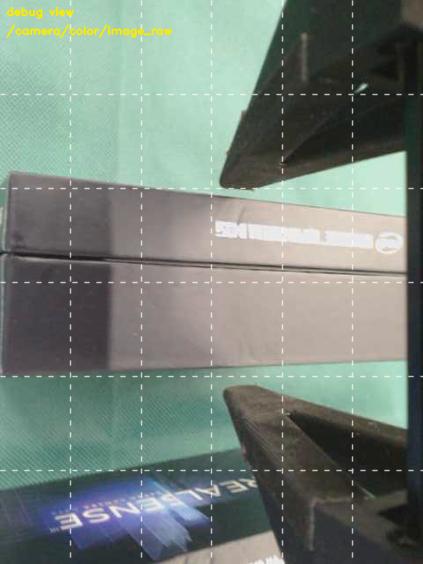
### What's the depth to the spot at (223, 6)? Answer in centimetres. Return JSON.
{"answer_cm": 27.5}

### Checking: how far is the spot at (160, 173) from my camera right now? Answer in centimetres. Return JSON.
{"answer_cm": 26.0}

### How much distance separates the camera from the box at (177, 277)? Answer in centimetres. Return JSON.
{"answer_cm": 15.6}

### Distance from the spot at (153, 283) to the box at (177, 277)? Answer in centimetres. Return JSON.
{"answer_cm": 0.7}

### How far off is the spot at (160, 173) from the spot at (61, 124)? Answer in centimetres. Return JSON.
{"answer_cm": 4.7}

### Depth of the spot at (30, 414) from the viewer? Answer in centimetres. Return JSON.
{"answer_cm": 23.3}

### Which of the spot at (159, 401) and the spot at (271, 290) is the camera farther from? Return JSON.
{"answer": "spot at (159, 401)"}

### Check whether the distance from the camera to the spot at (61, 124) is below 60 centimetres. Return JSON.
{"answer": true}

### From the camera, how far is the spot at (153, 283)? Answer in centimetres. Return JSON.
{"answer_cm": 15.3}

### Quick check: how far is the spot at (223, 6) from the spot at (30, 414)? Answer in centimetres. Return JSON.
{"answer_cm": 20.7}

